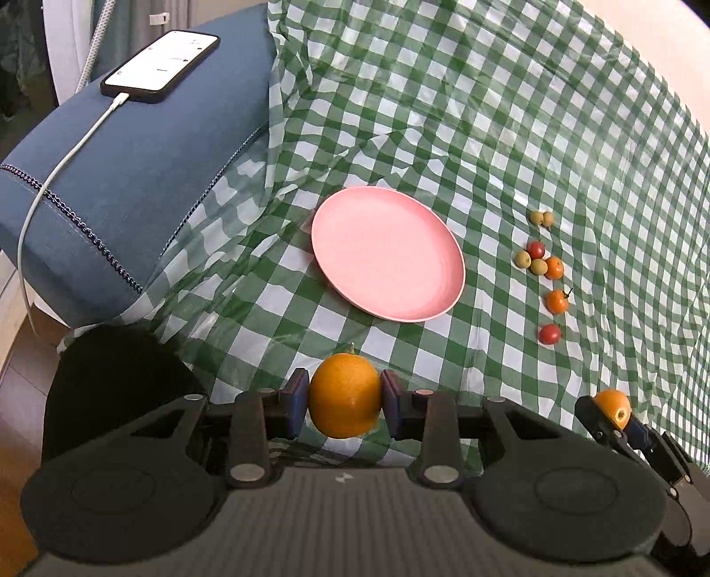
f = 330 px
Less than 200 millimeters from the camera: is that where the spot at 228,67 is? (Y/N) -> N
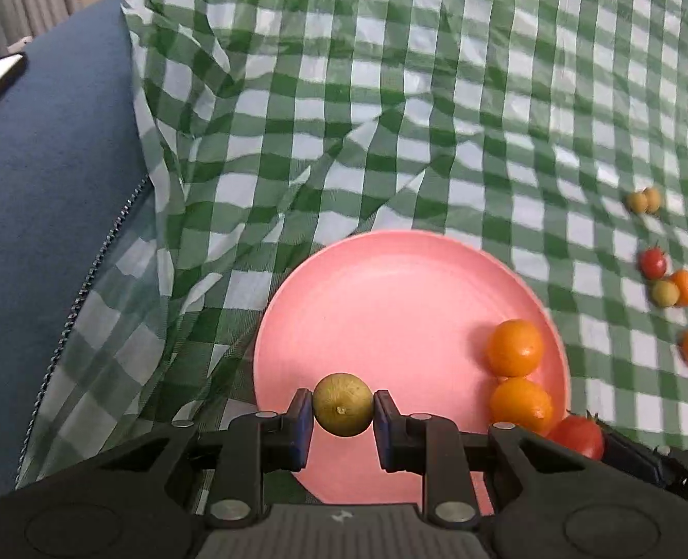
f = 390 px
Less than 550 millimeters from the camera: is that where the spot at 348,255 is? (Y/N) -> Y
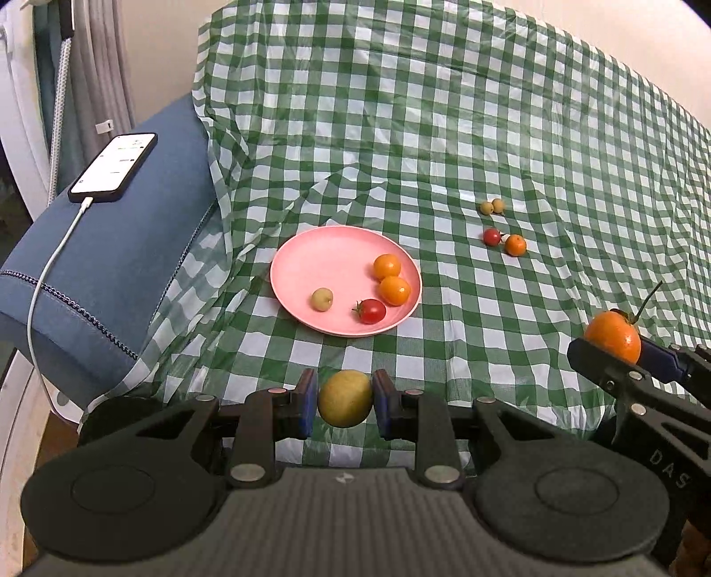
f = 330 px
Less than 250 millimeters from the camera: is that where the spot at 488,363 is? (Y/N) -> N
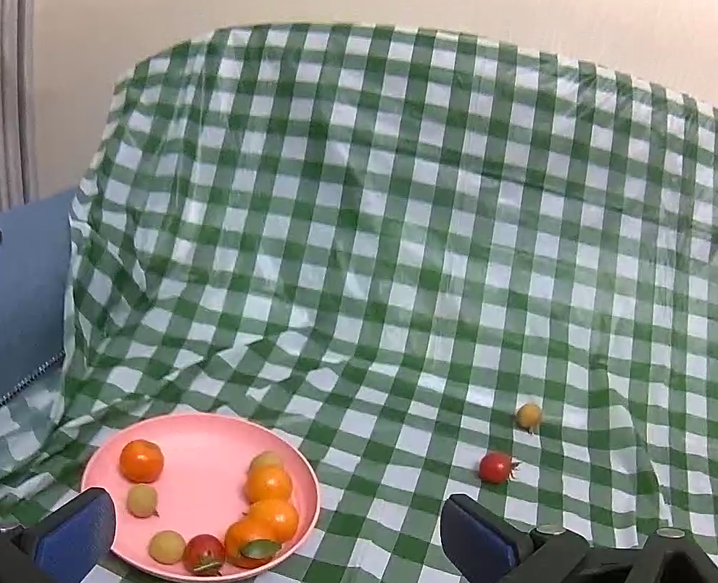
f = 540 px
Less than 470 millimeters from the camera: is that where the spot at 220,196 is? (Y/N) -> N
